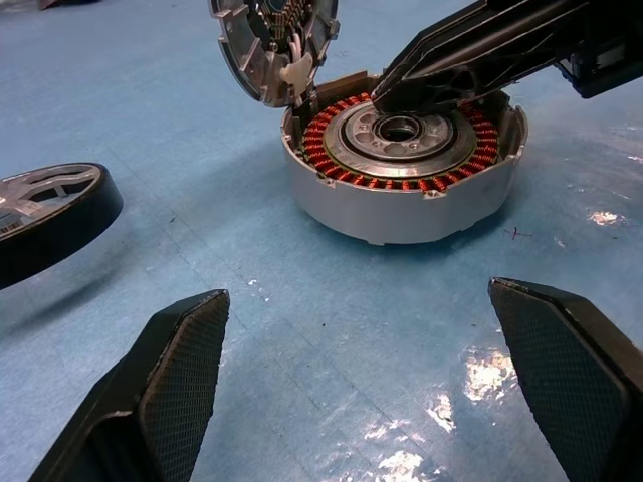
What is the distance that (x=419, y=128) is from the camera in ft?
0.517

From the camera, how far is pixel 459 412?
115 mm

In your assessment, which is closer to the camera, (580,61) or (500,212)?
(580,61)

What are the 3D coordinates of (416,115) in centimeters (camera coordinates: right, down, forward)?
(3.8, -5.2, 16.0)

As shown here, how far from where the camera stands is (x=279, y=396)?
12.1cm

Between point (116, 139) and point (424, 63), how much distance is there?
0.187 metres

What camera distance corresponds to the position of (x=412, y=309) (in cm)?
13.9

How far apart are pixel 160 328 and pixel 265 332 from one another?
6.4 cm

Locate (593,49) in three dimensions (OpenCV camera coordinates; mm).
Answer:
(94, -67, 135)

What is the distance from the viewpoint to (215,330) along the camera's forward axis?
9.5cm

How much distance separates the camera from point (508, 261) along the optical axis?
151 mm

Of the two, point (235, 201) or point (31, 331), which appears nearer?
point (31, 331)

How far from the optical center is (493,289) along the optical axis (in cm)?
10.1

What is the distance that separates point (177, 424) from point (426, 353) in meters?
0.083

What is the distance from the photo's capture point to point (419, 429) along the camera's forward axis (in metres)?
0.113

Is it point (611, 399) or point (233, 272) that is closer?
point (611, 399)

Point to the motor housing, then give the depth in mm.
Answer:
(402, 180), 143 mm

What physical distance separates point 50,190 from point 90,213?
3.2 cm
